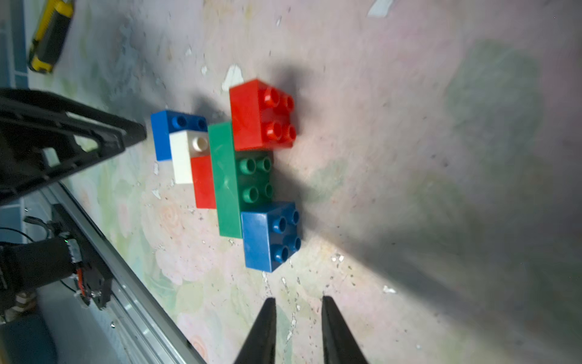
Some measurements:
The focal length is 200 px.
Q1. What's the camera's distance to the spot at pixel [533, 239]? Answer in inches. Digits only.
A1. 3.4

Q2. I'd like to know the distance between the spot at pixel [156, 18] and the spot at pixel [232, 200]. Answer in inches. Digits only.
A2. 7.4

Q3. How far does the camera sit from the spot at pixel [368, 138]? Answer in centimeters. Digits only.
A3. 11.2

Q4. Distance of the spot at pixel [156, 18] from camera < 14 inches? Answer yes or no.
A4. yes

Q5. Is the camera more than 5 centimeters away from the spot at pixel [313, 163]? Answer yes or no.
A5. yes

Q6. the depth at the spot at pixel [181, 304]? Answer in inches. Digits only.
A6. 8.6

